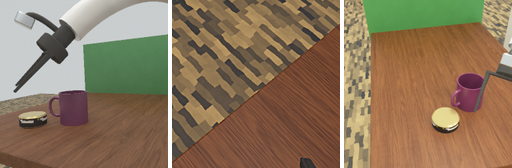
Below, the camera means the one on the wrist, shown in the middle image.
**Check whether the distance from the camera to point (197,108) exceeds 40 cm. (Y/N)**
Y.

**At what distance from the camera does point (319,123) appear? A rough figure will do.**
30 cm.

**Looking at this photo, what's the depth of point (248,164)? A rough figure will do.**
26 cm.

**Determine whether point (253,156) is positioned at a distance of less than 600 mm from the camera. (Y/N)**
Y.

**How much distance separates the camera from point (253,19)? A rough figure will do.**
121 cm.

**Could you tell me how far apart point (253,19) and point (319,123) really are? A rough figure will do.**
98 cm.

